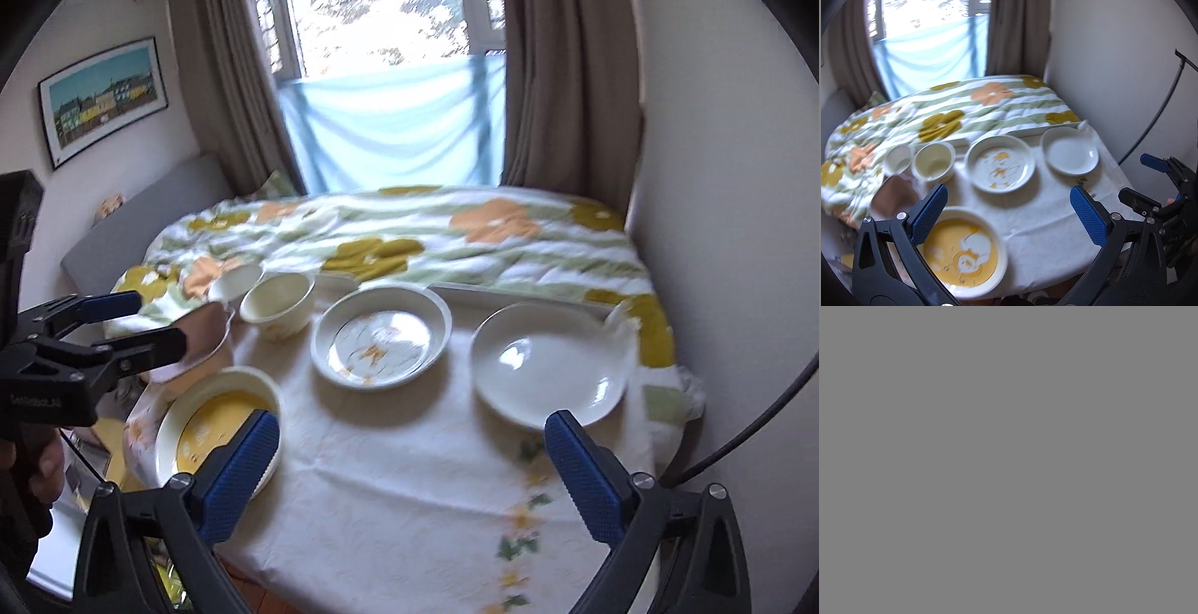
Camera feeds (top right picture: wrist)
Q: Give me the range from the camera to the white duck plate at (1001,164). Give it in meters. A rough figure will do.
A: 0.37
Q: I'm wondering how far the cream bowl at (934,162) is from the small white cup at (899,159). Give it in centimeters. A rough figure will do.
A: 13
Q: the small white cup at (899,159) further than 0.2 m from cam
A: Yes.
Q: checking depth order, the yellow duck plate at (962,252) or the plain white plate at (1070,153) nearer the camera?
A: yellow duck plate
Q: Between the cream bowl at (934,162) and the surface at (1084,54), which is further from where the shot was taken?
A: surface at (1084,54)
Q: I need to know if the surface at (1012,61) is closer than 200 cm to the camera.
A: Yes.
